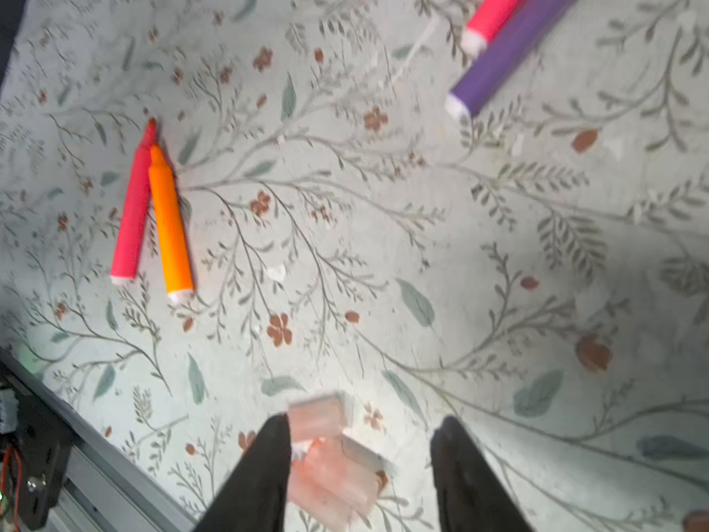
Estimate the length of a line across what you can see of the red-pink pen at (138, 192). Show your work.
Actual span ≈ 12.1 cm
Opposite edges: (121, 285), (153, 119)
Span in the image = √((153 − 121)² + (285 − 119)²) = 169 px
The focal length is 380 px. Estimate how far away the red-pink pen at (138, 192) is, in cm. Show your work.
Distance = focal length × actual span ÷ span in the image = 380 × 12.1 ÷ 169 = 27.2 cm
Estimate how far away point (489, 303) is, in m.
0.166
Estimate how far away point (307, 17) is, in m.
0.247
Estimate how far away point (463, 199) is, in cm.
17.9
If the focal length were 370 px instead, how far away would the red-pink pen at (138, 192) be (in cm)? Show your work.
Distance = focal length × actual span ÷ span in the image = 370 × 12.1 ÷ 169 = 26.5 cm
